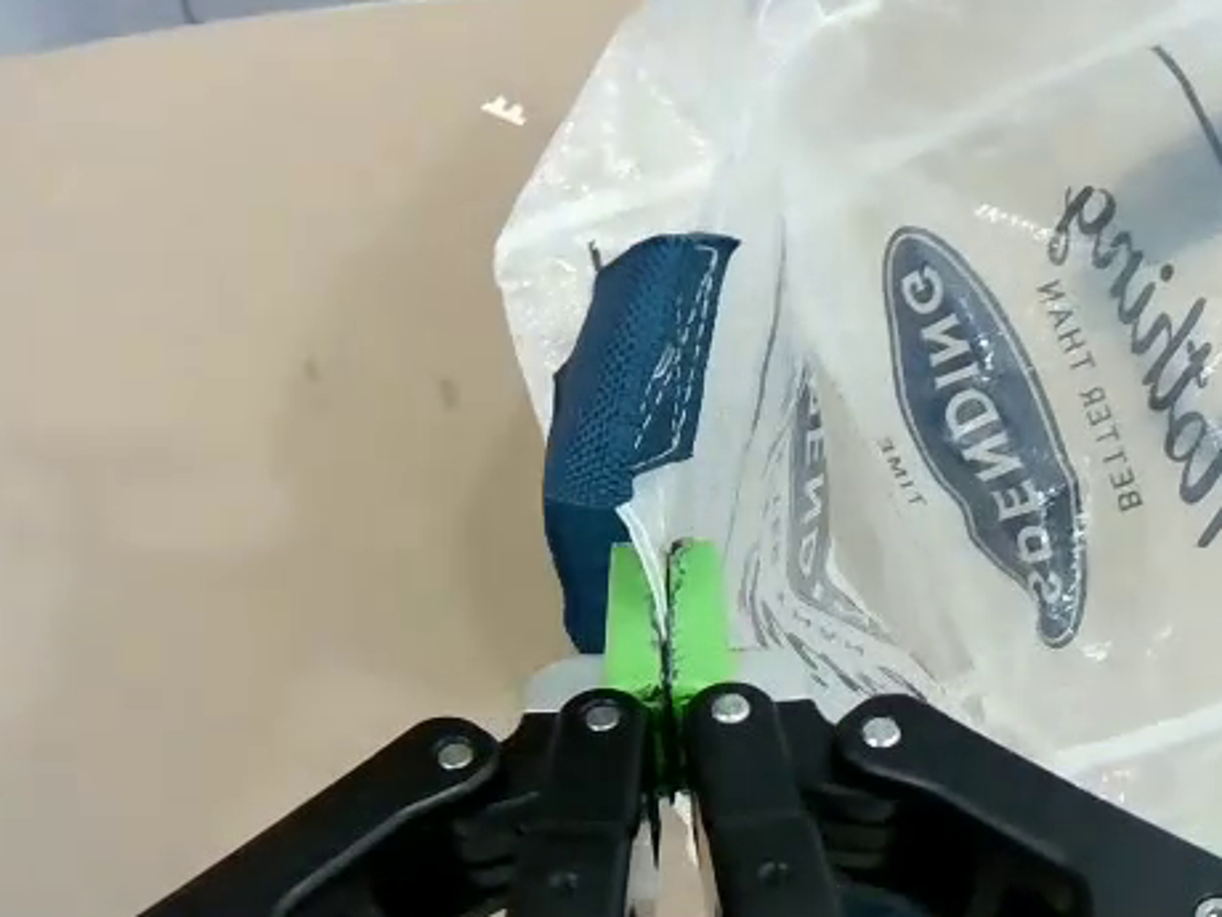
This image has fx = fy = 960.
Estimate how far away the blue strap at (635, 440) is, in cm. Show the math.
Physical span ≈ 2.1 cm
Opposite edges: (551, 422), (689, 452)
Span in the image = sqrt((689 - 551)^2 + (452 - 422)^2) = 141 px
Depth = focal length * physical span / span in the image = 960 * 2.1 / 141 = 14.3 cm
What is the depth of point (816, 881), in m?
0.075
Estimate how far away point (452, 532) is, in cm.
39.0
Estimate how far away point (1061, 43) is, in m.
0.258
